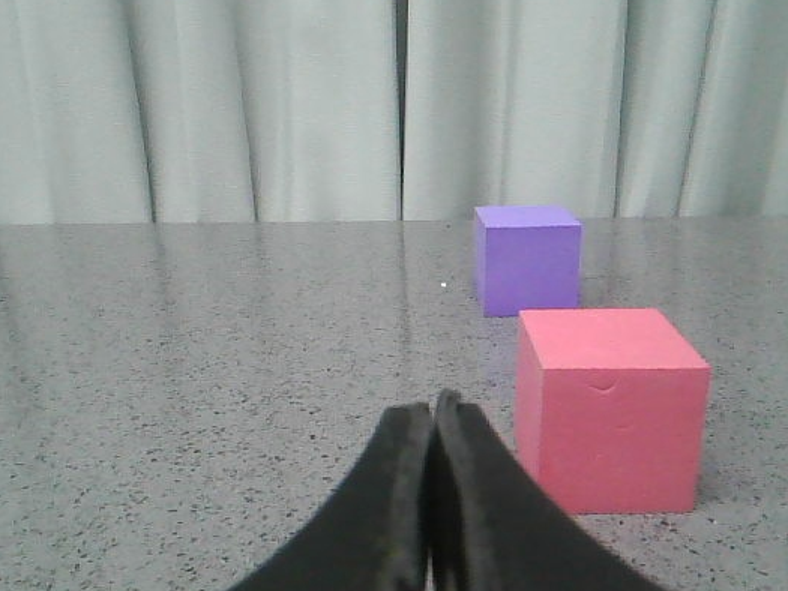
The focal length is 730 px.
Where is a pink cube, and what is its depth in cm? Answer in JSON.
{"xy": [611, 383], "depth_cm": 26.0}
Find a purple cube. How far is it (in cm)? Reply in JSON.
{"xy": [527, 245], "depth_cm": 45.7}
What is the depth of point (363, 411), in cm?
35.5
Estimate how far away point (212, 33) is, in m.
0.667
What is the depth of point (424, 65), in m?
0.680
